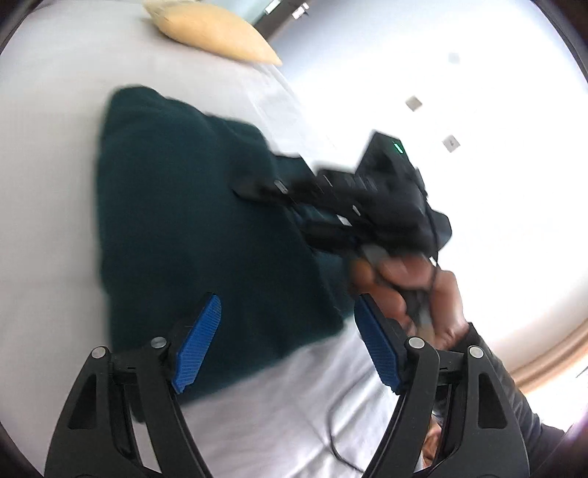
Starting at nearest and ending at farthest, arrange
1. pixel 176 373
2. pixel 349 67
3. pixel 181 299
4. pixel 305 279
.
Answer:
pixel 176 373 < pixel 181 299 < pixel 305 279 < pixel 349 67

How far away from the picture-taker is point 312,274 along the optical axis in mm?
252

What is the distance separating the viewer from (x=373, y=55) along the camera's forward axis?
1208mm

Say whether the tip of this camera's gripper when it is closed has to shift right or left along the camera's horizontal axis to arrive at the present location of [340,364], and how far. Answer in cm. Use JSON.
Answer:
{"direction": "right", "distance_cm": 6.5}

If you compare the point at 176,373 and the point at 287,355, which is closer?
the point at 176,373

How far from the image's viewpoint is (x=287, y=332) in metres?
0.207

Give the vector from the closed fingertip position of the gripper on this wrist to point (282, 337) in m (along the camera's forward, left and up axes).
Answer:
(0.071, 0.003, -0.059)

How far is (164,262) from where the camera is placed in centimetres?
16.4

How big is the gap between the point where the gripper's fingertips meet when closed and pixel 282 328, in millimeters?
91

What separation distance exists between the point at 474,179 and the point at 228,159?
56.59 inches

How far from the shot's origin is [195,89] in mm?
364

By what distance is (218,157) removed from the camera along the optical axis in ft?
0.822

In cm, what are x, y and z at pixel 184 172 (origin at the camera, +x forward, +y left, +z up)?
(20.7, 10.3, 6.7)

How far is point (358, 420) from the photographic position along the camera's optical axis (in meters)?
0.203

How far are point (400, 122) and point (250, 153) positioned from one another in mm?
1406

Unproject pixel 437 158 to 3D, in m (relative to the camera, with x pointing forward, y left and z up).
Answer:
(1.124, -0.945, 0.504)

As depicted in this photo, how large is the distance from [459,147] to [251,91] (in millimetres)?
1272

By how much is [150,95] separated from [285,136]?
0.309 metres

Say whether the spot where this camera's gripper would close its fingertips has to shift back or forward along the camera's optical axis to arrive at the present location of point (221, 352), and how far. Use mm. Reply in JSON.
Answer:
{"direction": "forward", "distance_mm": 31}

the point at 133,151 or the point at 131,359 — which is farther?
the point at 133,151

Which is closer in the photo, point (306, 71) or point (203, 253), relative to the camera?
point (203, 253)

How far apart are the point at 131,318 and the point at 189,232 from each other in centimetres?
9.1

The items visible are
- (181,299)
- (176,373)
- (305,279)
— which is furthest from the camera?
(305,279)

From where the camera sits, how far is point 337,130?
1541 millimetres

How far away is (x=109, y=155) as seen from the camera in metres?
0.163

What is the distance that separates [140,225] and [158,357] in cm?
13.4

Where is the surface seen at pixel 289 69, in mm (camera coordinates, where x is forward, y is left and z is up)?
(1701, -33, 1594)
